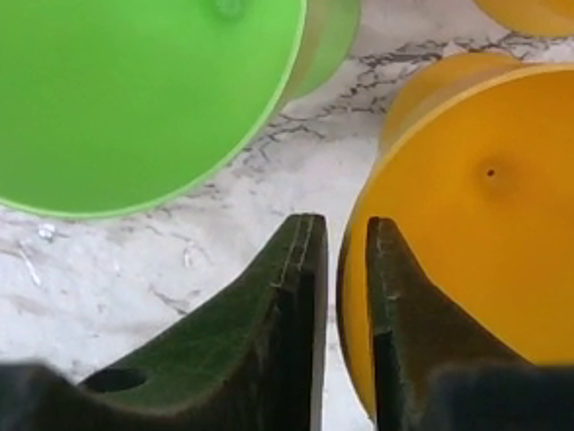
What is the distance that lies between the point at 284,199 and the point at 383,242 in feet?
0.603

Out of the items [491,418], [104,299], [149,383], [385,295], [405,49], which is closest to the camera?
[491,418]

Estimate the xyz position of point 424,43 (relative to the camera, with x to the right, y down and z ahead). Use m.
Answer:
(0.053, -0.066, 0.285)

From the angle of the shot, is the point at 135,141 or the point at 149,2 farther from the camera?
the point at 149,2

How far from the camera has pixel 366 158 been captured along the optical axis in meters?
0.299

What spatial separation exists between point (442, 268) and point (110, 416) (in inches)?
6.14

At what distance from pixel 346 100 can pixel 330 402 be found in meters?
0.125

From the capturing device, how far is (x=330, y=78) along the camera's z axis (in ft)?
0.962

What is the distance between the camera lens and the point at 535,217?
0.188 metres

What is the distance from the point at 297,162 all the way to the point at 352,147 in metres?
0.022

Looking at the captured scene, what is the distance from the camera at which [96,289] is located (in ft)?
1.078

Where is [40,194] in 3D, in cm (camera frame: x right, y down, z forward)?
(-4.5, -0.4, 14.7)

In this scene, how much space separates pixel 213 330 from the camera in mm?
92

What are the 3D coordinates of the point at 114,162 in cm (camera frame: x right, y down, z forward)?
(-3.6, -1.1, 16.5)

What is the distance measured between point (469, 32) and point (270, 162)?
9.3 cm

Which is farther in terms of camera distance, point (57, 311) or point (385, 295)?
point (57, 311)

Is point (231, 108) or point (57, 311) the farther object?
point (57, 311)

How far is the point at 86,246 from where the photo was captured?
0.325m

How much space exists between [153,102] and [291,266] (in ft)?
0.324

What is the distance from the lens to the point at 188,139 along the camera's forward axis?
17.6 centimetres

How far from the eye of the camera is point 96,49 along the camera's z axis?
0.202 m

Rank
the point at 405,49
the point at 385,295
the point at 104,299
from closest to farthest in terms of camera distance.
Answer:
the point at 385,295, the point at 405,49, the point at 104,299

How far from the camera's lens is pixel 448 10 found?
28.1 centimetres
